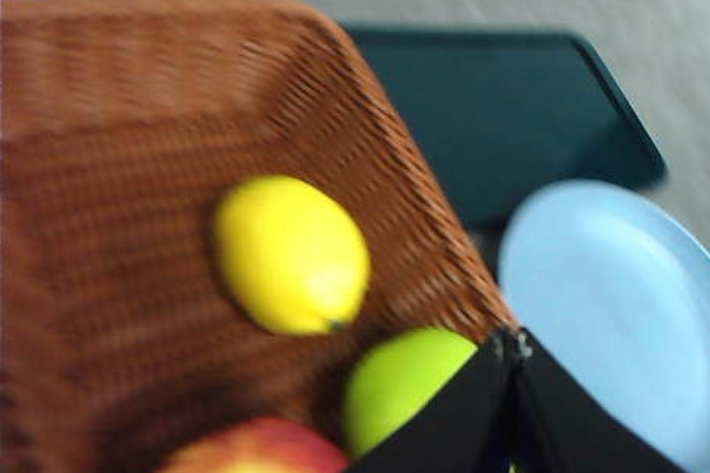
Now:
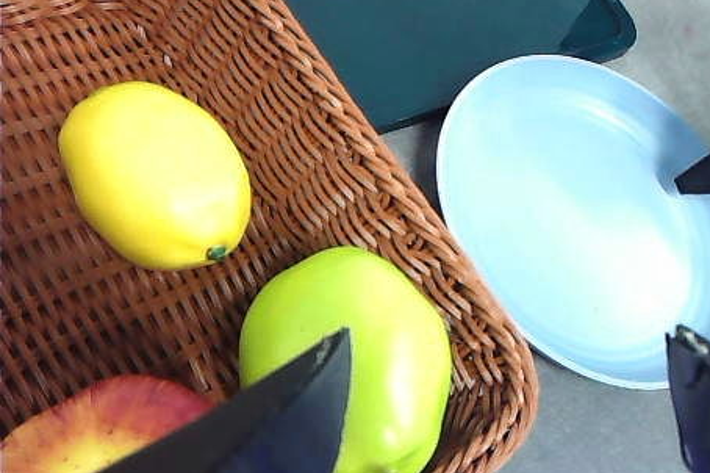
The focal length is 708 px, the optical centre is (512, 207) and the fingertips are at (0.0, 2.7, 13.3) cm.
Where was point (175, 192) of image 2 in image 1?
[313, 271]
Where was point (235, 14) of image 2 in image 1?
[362, 131]
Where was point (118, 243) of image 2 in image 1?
[253, 308]
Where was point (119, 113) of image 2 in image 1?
[276, 202]
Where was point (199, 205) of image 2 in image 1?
[330, 284]
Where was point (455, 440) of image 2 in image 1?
out of view
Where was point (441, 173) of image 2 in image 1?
[504, 275]
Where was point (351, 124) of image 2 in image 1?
[449, 229]
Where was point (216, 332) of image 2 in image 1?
[315, 392]
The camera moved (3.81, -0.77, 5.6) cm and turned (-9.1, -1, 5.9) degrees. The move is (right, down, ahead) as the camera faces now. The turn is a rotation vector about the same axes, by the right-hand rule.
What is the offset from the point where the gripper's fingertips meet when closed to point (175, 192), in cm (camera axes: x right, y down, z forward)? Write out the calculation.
In image 1: (313, 271)
Lens distortion: small
Without the rotation = (313, 271) rotated by (9.1, 1, -5.9) degrees = (329, 178)
Parallax in x = 329 - 175 = 154 px
Pixels from centre = 329 - 512 = -183 px
Depth = (focal length * move right - pixels from centre * move ahead) / parallax = (708 * 3.81 - (-183) * 5.6) / 154 = (2697.48 - (-1024.8)) / 154 = 3722.28 / 154 = 24.2 cm
Right of the camera = (x - centre x) * depth / focal length = (175 - 512) * 24.2 / 708 = -11.5 cm
Down from the camera = (y - centre y) * depth / focal length = (192 - 207) * 24.2 / 708 = -0.5 cm
Offset = (right, down, depth) - fingertips = (-11.5, -0.5, 24.2) - (0.0, 2.7, 13.3) = (-11.5, -3.2, 10.9) cm
Between the fingers? no
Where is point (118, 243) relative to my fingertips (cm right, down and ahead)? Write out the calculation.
In image 1: (253, 308)
Lens distortion: small
Without the rotation = (253, 308) rotated by (9.1, 1, -5.9) degrees = (276, 220)
Parallax in x = 276 - 118 = 158 px
Pixels from centre = 276 - 512 = -236 px
Depth = (focal length * move right - pixels from centre * move ahead) / parallax = (708 * 3.81 - (-236) * 5.6) / 158 = (2697.48 - (-1321.6)) / 158 = 4019.08 / 158 = 25.4 cm
Right of the camera = (x - centre x) * depth / focal length = (118 - 512) * 25.4 / 708 = -14.1 cm
Down from the camera = (y - centre y) * depth / focal length = (243 - 207) * 25.4 / 708 = 1.3 cm
Offset = (right, down, depth) - fingertips = (-14.1, 1.3, 25.4) - (0.0, 2.7, 13.3) = (-14.1, -1.4, 12.1) cm
Between the fingers? no
